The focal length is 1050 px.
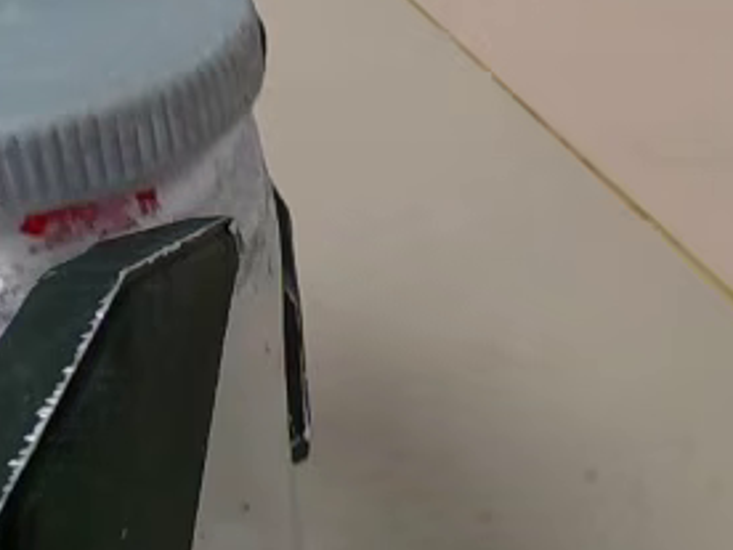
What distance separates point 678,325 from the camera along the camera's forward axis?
381 millimetres

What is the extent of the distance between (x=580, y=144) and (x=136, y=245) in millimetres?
394

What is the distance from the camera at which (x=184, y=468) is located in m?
0.092

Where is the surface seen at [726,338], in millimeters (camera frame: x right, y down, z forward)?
(131, 23, 376)

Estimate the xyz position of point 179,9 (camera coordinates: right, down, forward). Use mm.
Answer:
(-21, -30, 117)

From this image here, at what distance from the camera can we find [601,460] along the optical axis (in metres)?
0.334

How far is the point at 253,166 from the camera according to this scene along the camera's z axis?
129 mm

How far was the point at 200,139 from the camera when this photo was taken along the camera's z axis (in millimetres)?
109

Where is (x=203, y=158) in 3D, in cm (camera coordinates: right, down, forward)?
(-1.7, -1.2, 11.2)

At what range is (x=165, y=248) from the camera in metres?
0.097

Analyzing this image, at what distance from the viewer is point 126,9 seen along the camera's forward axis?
117 millimetres

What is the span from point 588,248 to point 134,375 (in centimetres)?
35.4

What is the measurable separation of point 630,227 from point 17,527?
15.23 inches

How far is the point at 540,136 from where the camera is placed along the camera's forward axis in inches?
18.86

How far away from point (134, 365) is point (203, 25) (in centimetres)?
4.9

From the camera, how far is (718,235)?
0.421 metres
